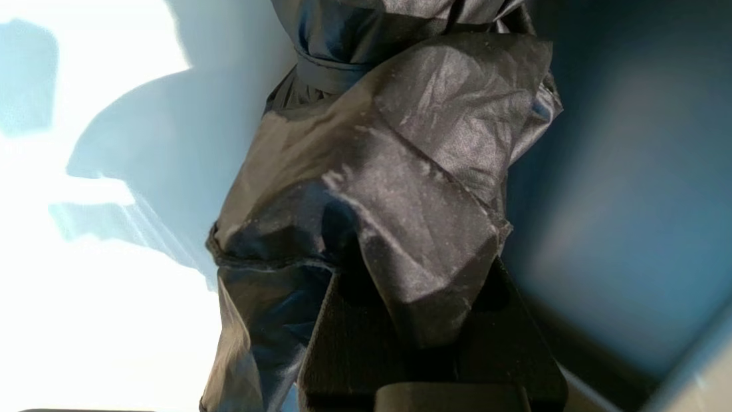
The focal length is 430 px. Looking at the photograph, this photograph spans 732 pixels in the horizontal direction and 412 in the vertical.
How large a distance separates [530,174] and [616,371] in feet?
0.746

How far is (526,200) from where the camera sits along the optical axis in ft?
1.471

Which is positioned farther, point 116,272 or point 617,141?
point 617,141

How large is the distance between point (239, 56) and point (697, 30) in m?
0.312

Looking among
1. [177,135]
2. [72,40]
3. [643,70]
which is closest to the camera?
[72,40]

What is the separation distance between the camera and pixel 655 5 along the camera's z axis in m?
0.301

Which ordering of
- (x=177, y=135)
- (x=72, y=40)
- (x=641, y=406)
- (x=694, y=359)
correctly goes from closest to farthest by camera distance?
(x=72, y=40)
(x=177, y=135)
(x=694, y=359)
(x=641, y=406)

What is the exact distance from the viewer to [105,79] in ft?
0.469

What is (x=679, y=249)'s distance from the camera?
35.6 cm

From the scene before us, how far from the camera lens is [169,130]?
0.548 ft

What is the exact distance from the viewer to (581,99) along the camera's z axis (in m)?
0.366

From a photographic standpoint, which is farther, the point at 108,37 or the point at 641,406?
the point at 641,406

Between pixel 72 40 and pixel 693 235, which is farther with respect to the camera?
pixel 693 235

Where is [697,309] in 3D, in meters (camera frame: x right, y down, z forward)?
(0.283, 0.088, 0.361)

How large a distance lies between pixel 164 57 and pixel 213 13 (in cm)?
2.4

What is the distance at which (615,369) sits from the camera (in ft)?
1.467

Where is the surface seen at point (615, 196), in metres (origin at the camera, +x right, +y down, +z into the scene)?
(0.223, -0.009, 0.379)

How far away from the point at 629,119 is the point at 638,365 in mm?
249

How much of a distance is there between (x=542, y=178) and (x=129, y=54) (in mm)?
380

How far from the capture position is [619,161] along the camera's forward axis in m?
0.364

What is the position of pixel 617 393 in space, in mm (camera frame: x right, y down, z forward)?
(261, 194, 442)

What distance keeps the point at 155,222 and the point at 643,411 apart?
491 millimetres

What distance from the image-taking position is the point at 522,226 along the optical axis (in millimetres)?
466
